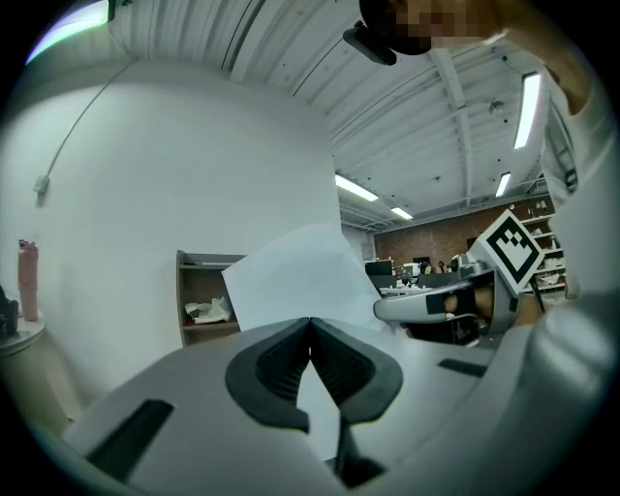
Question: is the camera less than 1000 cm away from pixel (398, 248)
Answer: yes

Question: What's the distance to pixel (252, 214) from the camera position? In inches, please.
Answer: Roughly 28.3 in.

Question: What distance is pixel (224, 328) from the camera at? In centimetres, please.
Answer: Approximately 55.2 cm.

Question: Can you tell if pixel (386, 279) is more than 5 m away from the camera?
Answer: no

